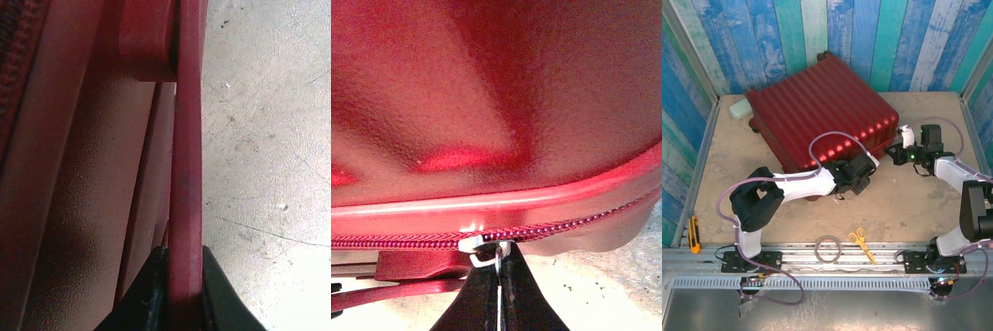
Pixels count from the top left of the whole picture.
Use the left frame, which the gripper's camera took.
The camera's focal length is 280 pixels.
<question>Which has more distance from the camera: the spot at pixel (211,114) or the spot at pixel (269,308)?</question>
<answer>For the spot at pixel (269,308) versus the spot at pixel (211,114), the deeper object is the spot at pixel (211,114).</answer>
<question>Camera distance of the pale tabletop near (308,171)?</question>
<answer>The depth of the pale tabletop near (308,171) is 14.5 cm.</answer>
<question>Is the spot at pixel (274,171) nearer than 7 cm to the camera or not?</question>
<answer>nope</answer>
<question>Which lies at the greater depth: the spot at pixel (194,183) or the spot at pixel (295,51)?</question>
<answer>Between the spot at pixel (194,183) and the spot at pixel (295,51), the one lying at greater depth is the spot at pixel (295,51).</answer>
<question>Quick one: depth of the spot at pixel (180,234)?</question>
<answer>Looking through the camera, the spot at pixel (180,234) is about 6.8 cm away.</answer>
